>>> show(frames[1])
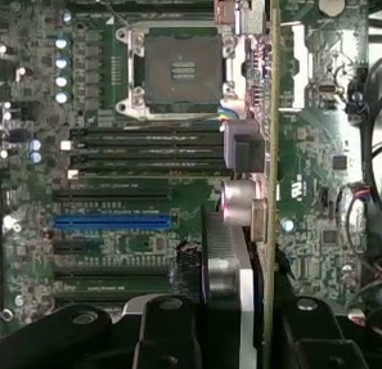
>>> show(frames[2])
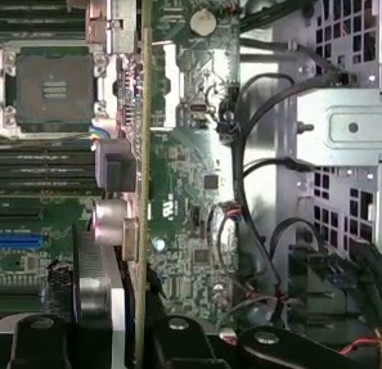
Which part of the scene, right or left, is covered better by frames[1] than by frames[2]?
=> left
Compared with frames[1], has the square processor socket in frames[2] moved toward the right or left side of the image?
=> left
